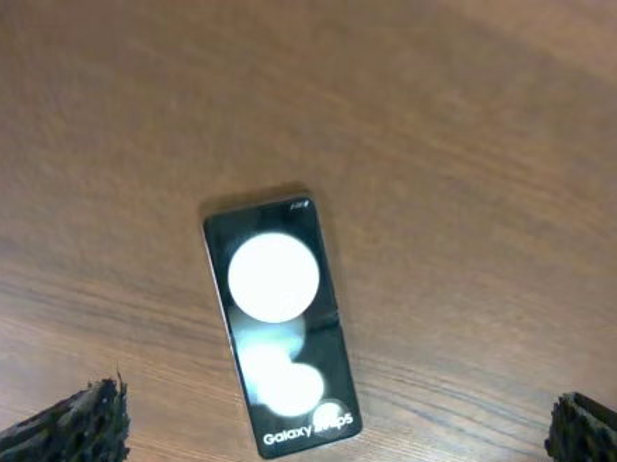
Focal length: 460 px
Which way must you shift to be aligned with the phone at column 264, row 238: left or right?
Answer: left
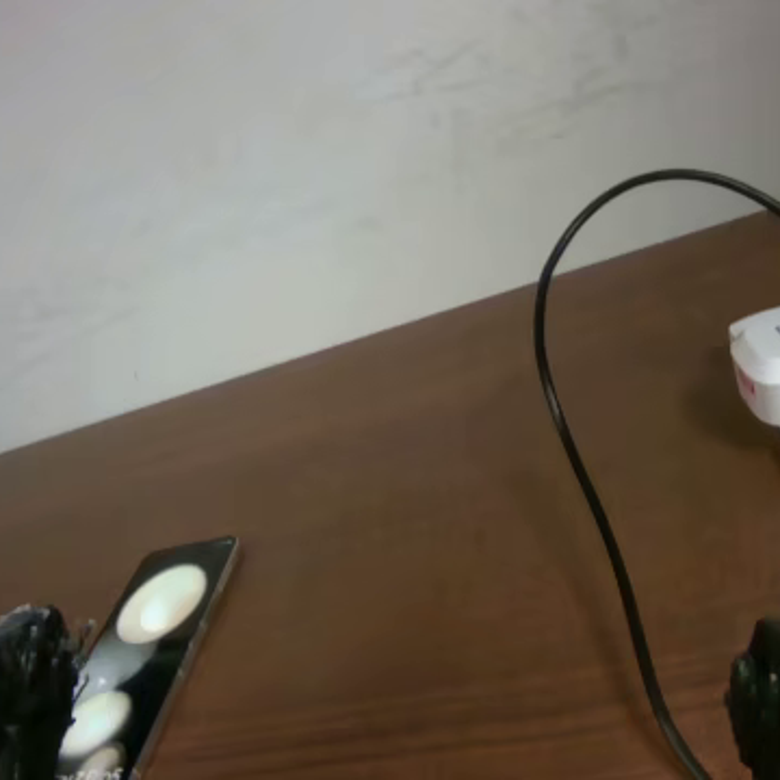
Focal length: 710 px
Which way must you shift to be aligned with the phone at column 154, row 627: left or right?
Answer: left
